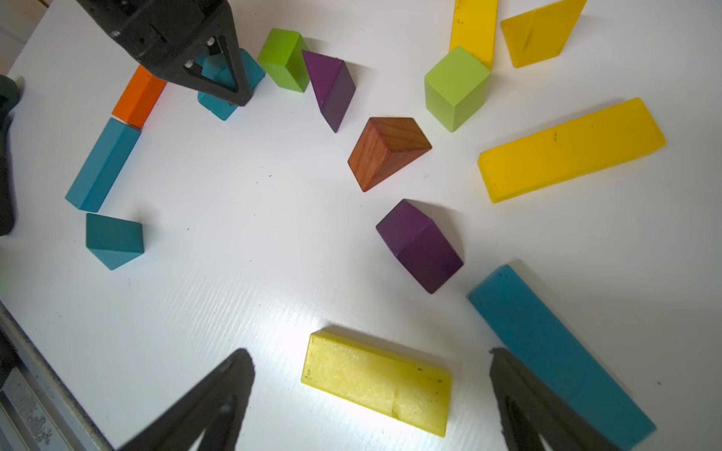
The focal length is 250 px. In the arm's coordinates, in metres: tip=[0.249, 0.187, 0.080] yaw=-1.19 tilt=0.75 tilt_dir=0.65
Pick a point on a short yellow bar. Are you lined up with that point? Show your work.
Short yellow bar: at (376, 384)
Where the gripper would land if it went straight down: (395, 333)
Error right in the picture: about -0.009 m
Error up in the picture: about -0.025 m
Picture right, in the arm's axes = (cos(yaw), sin(yaw)) = (cos(-1.19), sin(-1.19)) = (0.372, -0.928)
Picture up, in the arm's axes = (-sin(yaw), cos(yaw)) = (0.928, 0.372)
Move = error right * picture right + error up * picture up = -0.009 * (0.372, -0.928) + (-0.025) * (0.928, 0.372) = (-0.027, -0.001) m
Target = tip + move = (0.249, 0.187) + (-0.027, -0.001) = (0.222, 0.186) m
Length of the move = sqrt((-0.027)^2 + (-0.001)^2) = 0.027 m
Lined up (within 0.02 m)? 0.027 >= 0.02, so no
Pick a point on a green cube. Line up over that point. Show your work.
Green cube: at (454, 87)
Where the gripper would land if it went straight down: (395, 333)
Error right in the picture: about 0.045 m
Error up in the picture: about 0.141 m
Picture right, in the arm's axes = (cos(yaw), sin(yaw)) = (cos(-1.19), sin(-1.19)) = (0.372, -0.928)
Picture up, in the arm's axes = (-sin(yaw), cos(yaw)) = (0.928, 0.372)
Move = error right * picture right + error up * picture up = 0.045 * (0.372, -0.928) + 0.141 * (0.928, 0.372) = (0.148, 0.011) m
Target = tip + move = (0.249, 0.187) + (0.148, 0.011) = (0.397, 0.198) m
Length of the move = sqrt(0.148^2 + 0.011^2) = 0.148 m
Lined up before moving (within 0.02 m)? 0.148 >= 0.02, so no
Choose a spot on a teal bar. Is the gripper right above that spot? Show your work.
Teal bar: at (558, 351)
Where the gripper would land if it went straight down: (395, 333)
Error right in the picture: about 0.087 m
Error up in the picture: about -0.003 m
Picture right, in the arm's axes = (cos(yaw), sin(yaw)) = (cos(-1.19), sin(-1.19)) = (0.372, -0.928)
Picture up, in the arm's axes = (-sin(yaw), cos(yaw)) = (0.928, 0.372)
Move = error right * picture right + error up * picture up = 0.087 * (0.372, -0.928) + (-0.003) * (0.928, 0.372) = (0.030, -0.082) m
Target = tip + move = (0.249, 0.187) + (0.030, -0.082) = (0.279, 0.105) m
Length of the move = sqrt(0.030^2 + (-0.082)^2) = 0.087 m
Lined up (within 0.02 m)? 0.087 >= 0.02, so no
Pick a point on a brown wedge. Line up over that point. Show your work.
Brown wedge: at (387, 153)
Where the gripper would land if it went straight down: (395, 333)
Error right in the picture: about 0.001 m
Error up in the picture: about 0.105 m
Picture right, in the arm's axes = (cos(yaw), sin(yaw)) = (cos(-1.19), sin(-1.19)) = (0.372, -0.928)
Picture up, in the arm's axes = (-sin(yaw), cos(yaw)) = (0.928, 0.372)
Move = error right * picture right + error up * picture up = 0.001 * (0.372, -0.928) + 0.105 * (0.928, 0.372) = (0.098, 0.038) m
Target = tip + move = (0.249, 0.187) + (0.098, 0.038) = (0.347, 0.225) m
Length of the move = sqrt(0.098^2 + 0.038^2) = 0.105 m
Lined up before moving (within 0.02 m)? 0.105 >= 0.02, so no
